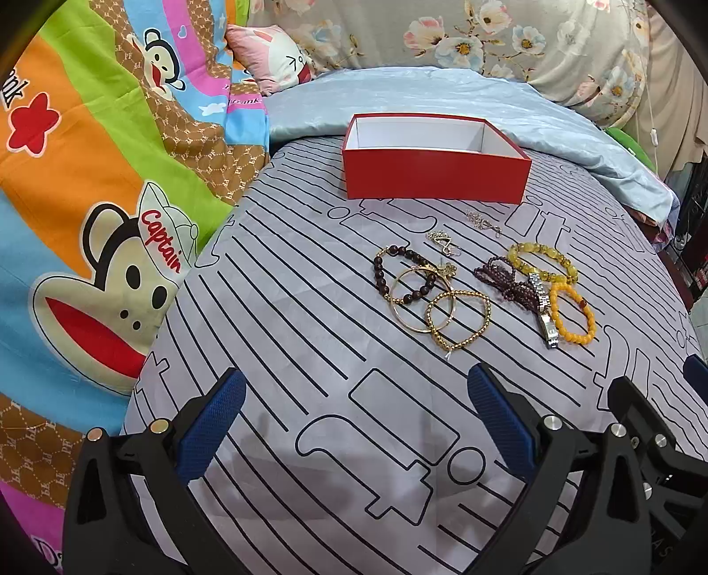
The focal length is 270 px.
Depth-wise, how much farther is point [249, 155] than point [209, 256]? Use centimeters. Format: JSON
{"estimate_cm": 17.2}
Give an estimate of the distance between point [371, 179] and point [322, 339]. Use centimeters. Format: JSON
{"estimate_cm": 19.7}
closer one? point [166, 181] / point [402, 482]
Format: JSON
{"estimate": "point [402, 482]"}
